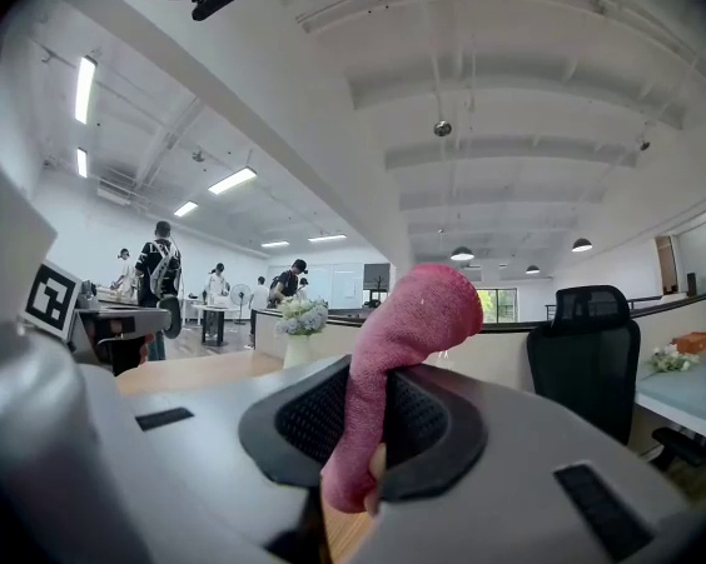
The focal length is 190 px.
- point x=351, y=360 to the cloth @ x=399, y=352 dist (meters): 0.03
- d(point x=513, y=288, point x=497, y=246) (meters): 1.42
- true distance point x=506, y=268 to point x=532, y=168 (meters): 3.57
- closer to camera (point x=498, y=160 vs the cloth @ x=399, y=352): cloth @ x=399, y=352
